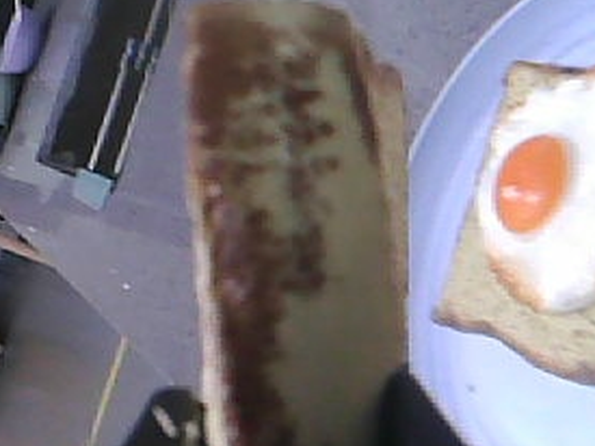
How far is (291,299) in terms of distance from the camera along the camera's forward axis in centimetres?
9.4

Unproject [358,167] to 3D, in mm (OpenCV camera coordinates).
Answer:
(6, -5, 98)

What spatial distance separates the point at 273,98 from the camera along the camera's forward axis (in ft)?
0.314

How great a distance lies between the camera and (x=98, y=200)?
1.087 m

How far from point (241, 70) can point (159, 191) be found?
0.831 meters

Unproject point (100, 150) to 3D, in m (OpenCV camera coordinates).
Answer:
(-0.214, -0.079, 1.147)

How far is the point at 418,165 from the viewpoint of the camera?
1.631ft

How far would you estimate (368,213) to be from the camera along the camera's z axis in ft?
0.321

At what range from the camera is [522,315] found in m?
0.391

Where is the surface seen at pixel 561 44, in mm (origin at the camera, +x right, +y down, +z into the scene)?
(108, -73, 436)

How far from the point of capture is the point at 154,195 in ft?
3.023

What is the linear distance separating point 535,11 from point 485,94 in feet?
0.158

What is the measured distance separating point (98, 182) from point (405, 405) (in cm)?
103.2

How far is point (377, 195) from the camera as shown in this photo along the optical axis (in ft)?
0.326

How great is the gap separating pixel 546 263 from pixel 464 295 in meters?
0.059

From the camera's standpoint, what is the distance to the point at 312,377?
9.5 centimetres

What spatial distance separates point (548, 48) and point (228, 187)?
1.217ft
